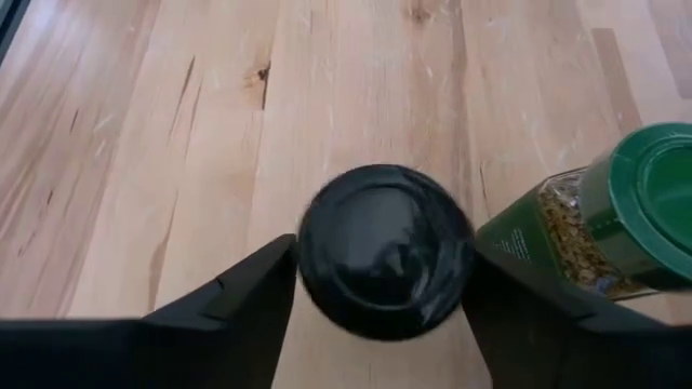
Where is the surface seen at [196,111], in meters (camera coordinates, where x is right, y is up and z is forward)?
(-0.094, 0.051, 0.222)

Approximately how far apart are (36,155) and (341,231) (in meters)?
0.229

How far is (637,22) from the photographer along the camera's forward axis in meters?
0.242

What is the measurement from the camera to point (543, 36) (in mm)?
239

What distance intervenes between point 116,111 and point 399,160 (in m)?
0.182

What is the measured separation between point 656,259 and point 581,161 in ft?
0.468

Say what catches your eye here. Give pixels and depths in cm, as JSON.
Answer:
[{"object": "green-lidded jar", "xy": [638, 211], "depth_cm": 8.7}, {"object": "black-lidded jar", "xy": [381, 251], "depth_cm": 8.2}]

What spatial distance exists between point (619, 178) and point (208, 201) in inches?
7.30

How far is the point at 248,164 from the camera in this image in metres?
0.208

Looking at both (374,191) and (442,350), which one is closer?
(374,191)

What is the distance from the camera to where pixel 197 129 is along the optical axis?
21.7cm

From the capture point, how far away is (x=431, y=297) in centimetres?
8.0

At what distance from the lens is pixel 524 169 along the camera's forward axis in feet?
0.672

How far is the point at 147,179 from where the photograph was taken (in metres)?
0.205

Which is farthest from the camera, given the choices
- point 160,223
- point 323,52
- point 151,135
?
point 323,52

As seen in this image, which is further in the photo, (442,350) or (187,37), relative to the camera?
(187,37)

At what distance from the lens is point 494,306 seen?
3.30 inches

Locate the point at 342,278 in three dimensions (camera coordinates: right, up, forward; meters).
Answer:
(0.000, -0.020, 0.081)
